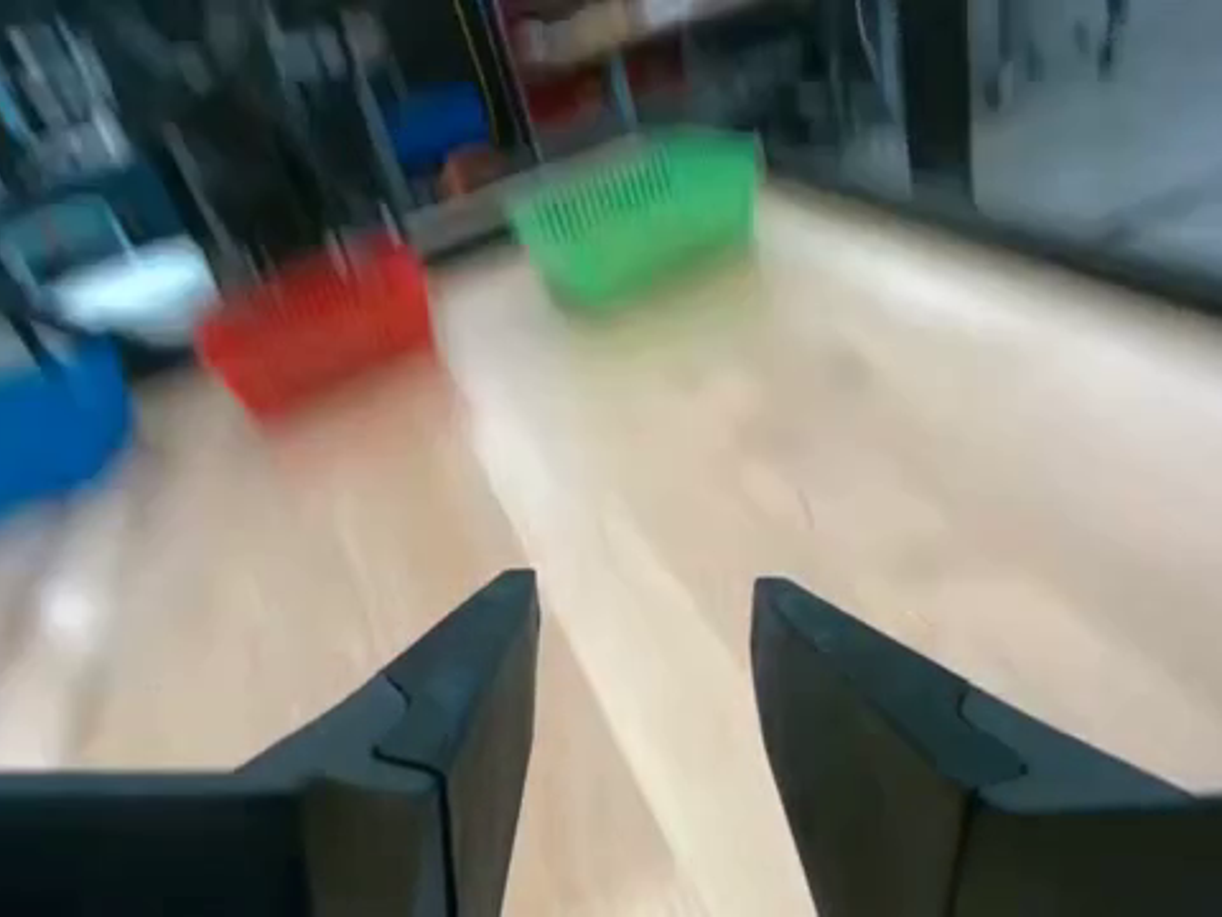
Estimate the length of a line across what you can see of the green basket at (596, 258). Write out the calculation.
True size ≈ 15.4 cm
Edges: (538, 266), (757, 169)
Size in the image = √((757 - 538)² + (266 - 169)²) = 240 px
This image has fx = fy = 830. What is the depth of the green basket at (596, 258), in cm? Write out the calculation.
Depth = focal length × true size / size in the image = 830 × 15.4 / 240 = 53.3 cm
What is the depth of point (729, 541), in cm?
32.3
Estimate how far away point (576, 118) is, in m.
3.685
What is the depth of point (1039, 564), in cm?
27.1
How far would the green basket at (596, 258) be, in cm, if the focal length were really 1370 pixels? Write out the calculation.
Depth = focal length × true size / size in the image = 1370 × 15.4 / 240 = 87.9 cm
